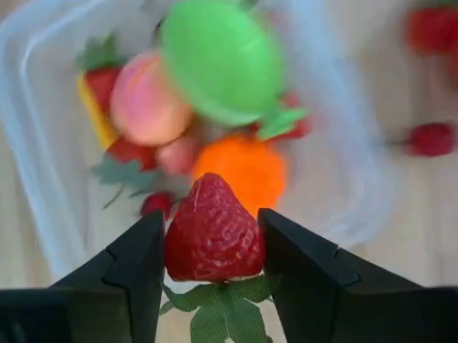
From this photo, how wide is the red strawberry at (215, 243)? Tell me briefly.
Answer:
Around 2.7 centimeters across.
In terms of distance to the camera, which is greater: the red strawberry at (215, 243) or the glossy red fruit at (432, 136)? Tell me briefly.
Answer:
the glossy red fruit
